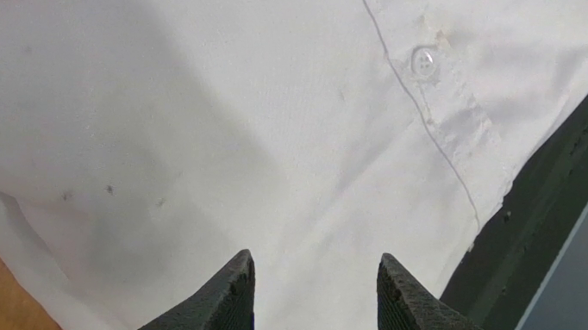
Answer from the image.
- Side offset from my fingertips to the white cloth located at column 189, row 71?
1. left 1.3 in 2. right 1.3 in
- 1
- How far forward along the gripper's axis does the white cloth located at column 189, row 71 sit relative to the gripper's fingertips?
1. 1.6 in 2. 0.8 in
- 1
